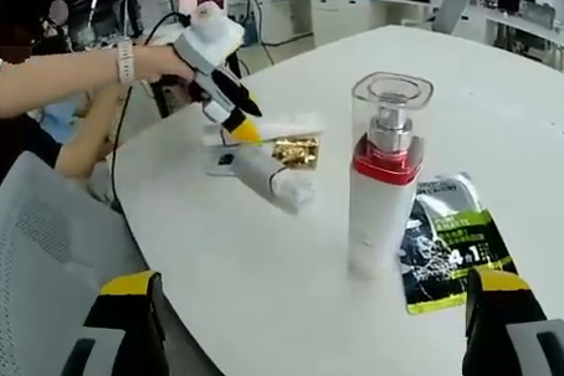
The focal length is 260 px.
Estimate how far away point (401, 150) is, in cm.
13.5
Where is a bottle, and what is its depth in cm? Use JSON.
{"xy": [388, 98], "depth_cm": 12.3}
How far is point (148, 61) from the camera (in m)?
0.258
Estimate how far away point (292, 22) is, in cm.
347.0
